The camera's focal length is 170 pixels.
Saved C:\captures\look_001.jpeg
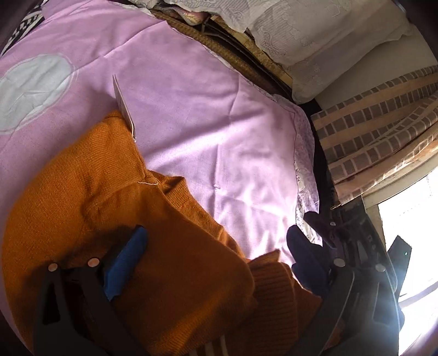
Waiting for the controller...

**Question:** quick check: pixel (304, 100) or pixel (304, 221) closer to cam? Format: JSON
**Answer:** {"answer": "pixel (304, 221)"}

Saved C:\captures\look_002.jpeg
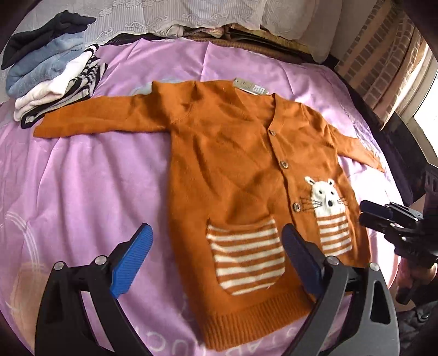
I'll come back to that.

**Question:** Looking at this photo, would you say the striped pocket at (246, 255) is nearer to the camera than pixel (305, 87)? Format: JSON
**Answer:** {"answer": true}

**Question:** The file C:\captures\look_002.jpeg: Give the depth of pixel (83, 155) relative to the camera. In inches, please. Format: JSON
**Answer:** {"answer_in": 7.1}

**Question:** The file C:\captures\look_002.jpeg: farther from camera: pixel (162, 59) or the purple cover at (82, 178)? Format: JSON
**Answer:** {"answer": "pixel (162, 59)"}

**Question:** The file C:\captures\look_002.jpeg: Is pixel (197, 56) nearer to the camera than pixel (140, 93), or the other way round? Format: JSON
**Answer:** {"answer": "pixel (140, 93)"}

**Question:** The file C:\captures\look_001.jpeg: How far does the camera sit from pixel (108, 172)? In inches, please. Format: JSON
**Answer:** {"answer_in": 4.8}

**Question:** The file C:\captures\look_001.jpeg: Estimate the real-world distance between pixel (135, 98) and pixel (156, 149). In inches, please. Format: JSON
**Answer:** {"answer_in": 3.4}

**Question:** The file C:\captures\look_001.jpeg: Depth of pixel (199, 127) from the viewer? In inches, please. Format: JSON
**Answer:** {"answer_in": 9.8}

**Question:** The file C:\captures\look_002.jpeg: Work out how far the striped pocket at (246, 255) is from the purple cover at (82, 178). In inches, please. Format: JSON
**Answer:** {"answer_in": 8.5}

